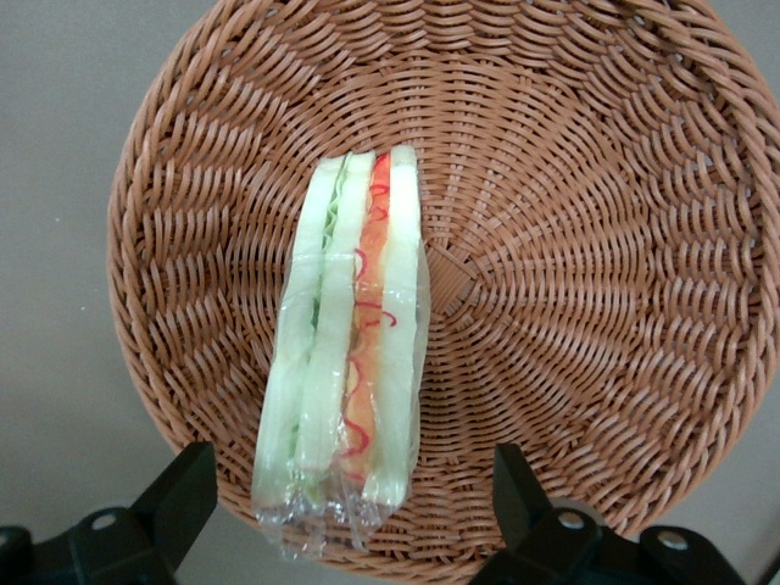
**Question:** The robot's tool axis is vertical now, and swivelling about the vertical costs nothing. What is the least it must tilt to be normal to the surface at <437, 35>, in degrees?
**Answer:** 55

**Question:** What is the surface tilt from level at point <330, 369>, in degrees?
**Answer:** 39

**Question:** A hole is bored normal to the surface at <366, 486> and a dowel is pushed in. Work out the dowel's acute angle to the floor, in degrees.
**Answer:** 73

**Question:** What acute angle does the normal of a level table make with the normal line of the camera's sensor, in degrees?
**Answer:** 12

